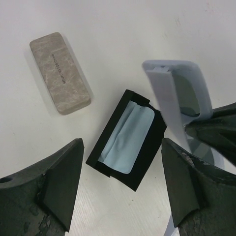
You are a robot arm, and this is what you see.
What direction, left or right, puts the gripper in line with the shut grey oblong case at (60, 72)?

Left

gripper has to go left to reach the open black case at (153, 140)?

No

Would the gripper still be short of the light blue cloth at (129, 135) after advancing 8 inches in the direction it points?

No

